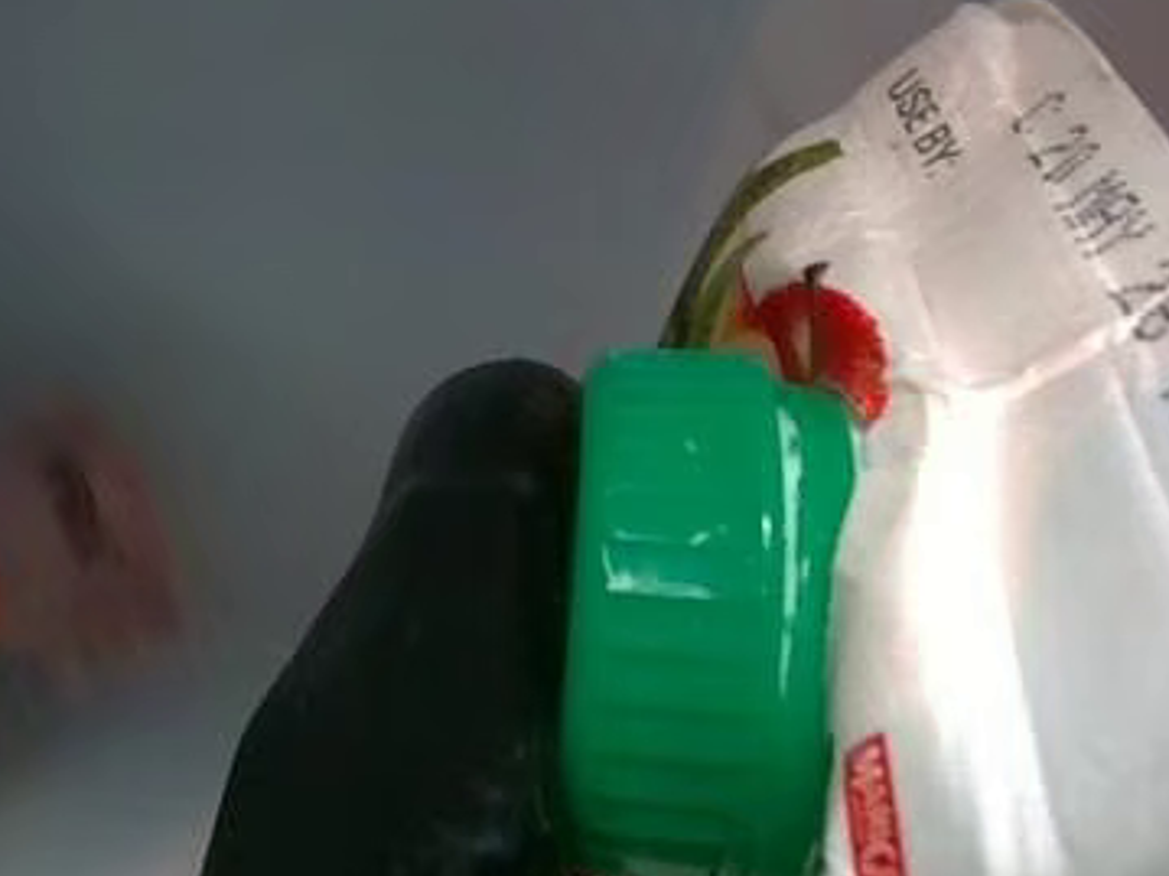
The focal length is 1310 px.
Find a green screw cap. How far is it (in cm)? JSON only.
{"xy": [704, 613], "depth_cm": 6.3}
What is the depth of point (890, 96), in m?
0.08
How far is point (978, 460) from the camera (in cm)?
6.5
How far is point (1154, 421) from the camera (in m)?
0.06
